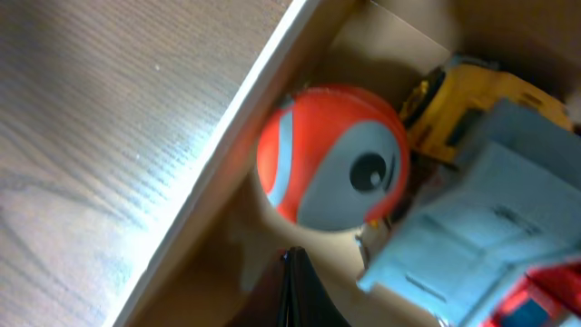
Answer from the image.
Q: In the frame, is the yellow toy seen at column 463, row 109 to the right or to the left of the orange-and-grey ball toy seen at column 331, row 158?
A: right
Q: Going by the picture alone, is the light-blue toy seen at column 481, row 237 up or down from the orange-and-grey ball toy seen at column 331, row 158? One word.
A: down
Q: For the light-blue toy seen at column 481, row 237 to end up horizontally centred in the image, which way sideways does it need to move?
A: left
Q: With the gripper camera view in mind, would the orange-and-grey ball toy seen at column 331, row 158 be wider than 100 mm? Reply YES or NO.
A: NO
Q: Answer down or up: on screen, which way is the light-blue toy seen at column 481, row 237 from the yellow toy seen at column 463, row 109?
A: down
